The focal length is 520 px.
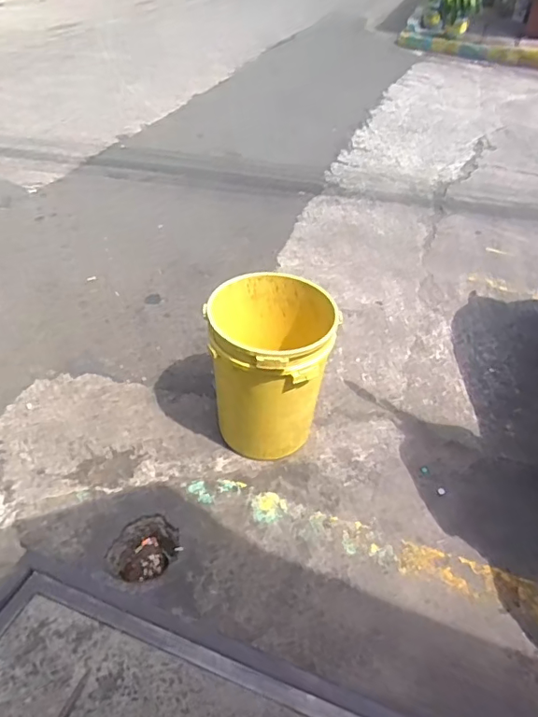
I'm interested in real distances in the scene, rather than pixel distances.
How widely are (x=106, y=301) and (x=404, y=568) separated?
5.887 feet

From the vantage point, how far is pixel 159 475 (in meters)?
1.92

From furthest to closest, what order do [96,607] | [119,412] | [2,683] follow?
[119,412]
[96,607]
[2,683]

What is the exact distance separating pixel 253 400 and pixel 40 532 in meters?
0.84

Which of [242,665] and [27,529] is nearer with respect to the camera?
[242,665]

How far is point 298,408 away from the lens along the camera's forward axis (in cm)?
179.8

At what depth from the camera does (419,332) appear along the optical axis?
2.53 m

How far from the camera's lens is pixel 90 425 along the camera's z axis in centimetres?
206.1

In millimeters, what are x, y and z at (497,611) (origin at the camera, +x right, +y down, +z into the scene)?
(687, 760, 1574)

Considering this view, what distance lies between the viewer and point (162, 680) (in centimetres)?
141.9

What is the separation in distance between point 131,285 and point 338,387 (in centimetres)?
119.3

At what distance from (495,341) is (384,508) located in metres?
1.12

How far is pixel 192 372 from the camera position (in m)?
2.29

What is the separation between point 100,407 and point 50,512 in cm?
46.8

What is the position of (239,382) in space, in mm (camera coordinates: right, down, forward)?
(-96, 77, 1701)

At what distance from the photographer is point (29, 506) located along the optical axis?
1.81m

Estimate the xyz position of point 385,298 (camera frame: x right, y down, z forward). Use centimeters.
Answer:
(60.0, -31.1, 270.0)

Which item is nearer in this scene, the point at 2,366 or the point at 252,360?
the point at 252,360

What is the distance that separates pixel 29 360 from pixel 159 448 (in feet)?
2.48

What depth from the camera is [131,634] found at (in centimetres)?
150.7

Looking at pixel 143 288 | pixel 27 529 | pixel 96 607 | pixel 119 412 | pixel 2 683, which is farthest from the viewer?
pixel 143 288

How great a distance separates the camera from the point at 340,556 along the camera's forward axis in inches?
66.94

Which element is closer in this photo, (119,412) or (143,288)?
(119,412)
